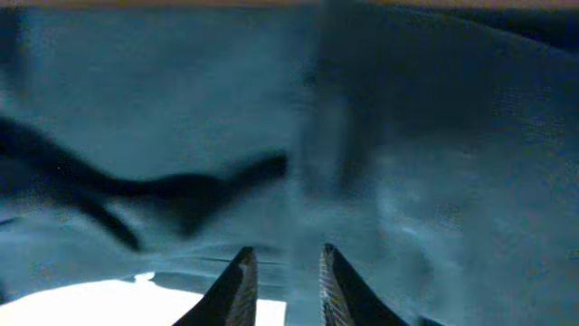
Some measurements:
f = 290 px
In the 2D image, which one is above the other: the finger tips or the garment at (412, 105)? the garment at (412, 105)
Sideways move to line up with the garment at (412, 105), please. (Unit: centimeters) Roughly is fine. right: 5
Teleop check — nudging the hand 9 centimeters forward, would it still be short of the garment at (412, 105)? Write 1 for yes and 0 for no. 0
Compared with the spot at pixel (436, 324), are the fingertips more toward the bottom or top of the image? top
